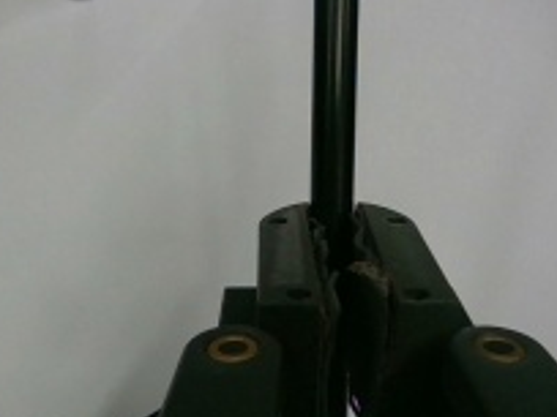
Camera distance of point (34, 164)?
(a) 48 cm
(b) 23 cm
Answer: (b)
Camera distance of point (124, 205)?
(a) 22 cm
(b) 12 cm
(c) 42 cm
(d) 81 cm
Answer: (a)
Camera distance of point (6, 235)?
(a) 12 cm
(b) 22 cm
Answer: (b)
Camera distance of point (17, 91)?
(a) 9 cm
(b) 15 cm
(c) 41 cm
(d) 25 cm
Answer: (d)
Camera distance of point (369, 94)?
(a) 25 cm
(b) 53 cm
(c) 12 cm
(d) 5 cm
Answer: (a)
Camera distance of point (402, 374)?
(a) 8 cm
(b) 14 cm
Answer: (a)
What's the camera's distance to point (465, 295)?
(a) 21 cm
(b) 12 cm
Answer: (a)
